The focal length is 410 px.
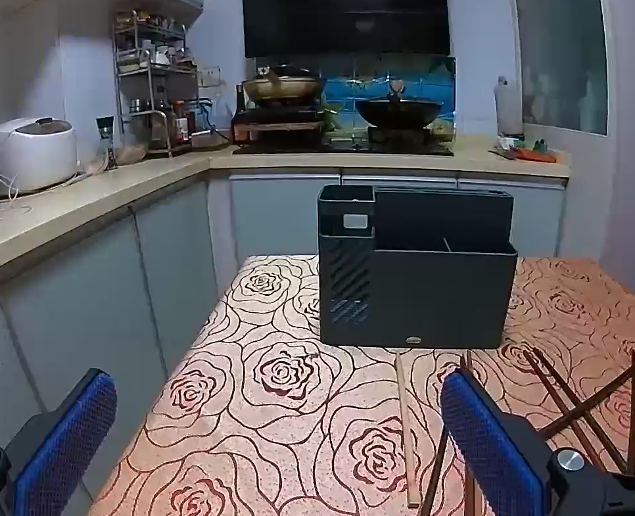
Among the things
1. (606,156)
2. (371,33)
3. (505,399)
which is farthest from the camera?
(371,33)

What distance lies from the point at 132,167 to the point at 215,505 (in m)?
1.195

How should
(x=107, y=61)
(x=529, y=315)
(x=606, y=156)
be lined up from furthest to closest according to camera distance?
(x=107, y=61) → (x=606, y=156) → (x=529, y=315)

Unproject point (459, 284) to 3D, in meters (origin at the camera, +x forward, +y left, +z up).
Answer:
(0.396, -0.145, -0.026)

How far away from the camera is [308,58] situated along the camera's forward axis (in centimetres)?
160.6

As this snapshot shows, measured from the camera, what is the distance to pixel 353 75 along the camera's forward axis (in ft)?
5.286

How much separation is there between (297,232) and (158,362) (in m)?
0.601

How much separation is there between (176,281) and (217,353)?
748 millimetres

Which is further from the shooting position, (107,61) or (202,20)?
(202,20)

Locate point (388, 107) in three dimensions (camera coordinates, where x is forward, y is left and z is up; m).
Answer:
(1.269, -0.244, 0.497)

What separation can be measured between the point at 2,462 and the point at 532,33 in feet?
5.879

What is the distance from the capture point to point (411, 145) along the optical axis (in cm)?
137.6

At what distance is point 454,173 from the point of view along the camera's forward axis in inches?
46.55

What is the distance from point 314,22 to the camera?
144.3 cm

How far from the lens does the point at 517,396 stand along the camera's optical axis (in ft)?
1.118

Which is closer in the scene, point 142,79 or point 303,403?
point 303,403

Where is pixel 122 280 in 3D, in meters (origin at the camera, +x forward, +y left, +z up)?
(0.838, 0.437, -0.050)

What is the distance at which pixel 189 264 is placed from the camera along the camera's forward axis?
1.197 meters

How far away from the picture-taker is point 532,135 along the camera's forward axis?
1401 mm

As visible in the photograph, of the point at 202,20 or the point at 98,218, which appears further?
the point at 202,20

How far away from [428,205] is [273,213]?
92.9 centimetres

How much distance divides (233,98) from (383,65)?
678 mm

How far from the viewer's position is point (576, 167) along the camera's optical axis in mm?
1051
